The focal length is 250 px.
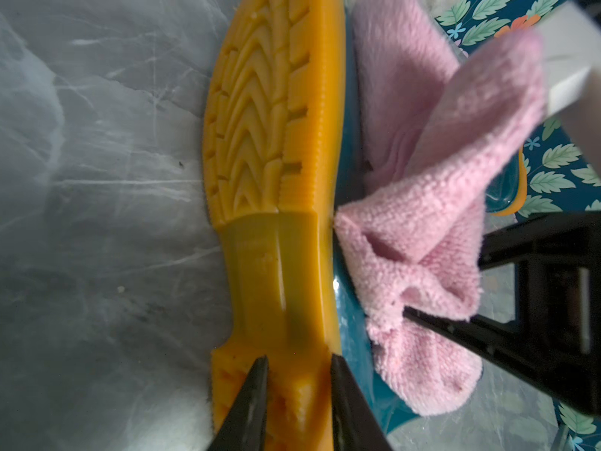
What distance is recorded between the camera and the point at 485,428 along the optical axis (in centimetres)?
26.3

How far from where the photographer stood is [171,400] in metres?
0.109

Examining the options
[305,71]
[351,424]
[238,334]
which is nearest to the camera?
[351,424]

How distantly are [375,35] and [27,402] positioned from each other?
0.616 feet

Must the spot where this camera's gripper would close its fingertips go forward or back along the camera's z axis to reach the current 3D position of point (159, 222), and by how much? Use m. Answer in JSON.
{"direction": "forward", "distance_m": 0.022}

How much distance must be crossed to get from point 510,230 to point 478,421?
0.258 m

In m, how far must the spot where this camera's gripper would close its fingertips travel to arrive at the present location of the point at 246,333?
0.026

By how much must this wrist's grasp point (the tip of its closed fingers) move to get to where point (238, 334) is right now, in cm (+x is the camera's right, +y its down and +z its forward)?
(-2.8, -0.7, 1.1)

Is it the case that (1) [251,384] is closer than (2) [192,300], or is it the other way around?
(1) [251,384]

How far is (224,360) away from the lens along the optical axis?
10.2 centimetres

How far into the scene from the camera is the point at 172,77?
131 mm

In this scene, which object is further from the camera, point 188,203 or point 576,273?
point 188,203

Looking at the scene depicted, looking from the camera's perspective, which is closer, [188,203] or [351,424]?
[351,424]

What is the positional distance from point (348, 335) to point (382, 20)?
13.1 centimetres

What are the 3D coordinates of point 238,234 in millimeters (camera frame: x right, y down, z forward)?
(-24, 3, 100)

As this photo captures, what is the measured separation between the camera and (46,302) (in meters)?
0.092

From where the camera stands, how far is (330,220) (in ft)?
0.299

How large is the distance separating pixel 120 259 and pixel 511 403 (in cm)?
45.2

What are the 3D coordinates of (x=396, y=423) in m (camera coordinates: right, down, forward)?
(0.060, 0.116, 0.157)

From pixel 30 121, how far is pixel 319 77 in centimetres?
11.0

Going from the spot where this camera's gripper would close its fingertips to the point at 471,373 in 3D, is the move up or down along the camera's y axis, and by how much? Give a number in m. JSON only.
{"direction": "down", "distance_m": 0.032}

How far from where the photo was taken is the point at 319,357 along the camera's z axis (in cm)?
8.5

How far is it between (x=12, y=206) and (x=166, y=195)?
49mm

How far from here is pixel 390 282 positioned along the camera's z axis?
0.099 m

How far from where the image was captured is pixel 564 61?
0.274ft

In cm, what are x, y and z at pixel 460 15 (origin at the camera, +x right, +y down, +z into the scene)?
(28.6, -34.9, 44.1)

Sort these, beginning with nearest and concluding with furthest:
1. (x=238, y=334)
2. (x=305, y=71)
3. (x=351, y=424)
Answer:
(x=351, y=424)
(x=305, y=71)
(x=238, y=334)
